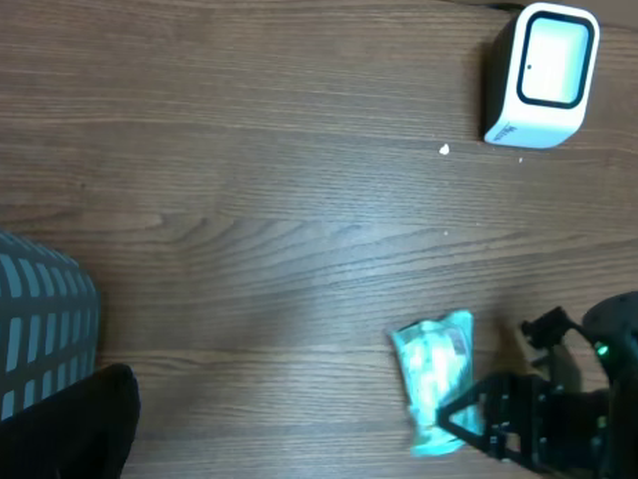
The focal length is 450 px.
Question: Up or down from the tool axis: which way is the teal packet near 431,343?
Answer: Down

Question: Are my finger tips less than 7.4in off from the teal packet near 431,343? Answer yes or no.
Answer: No

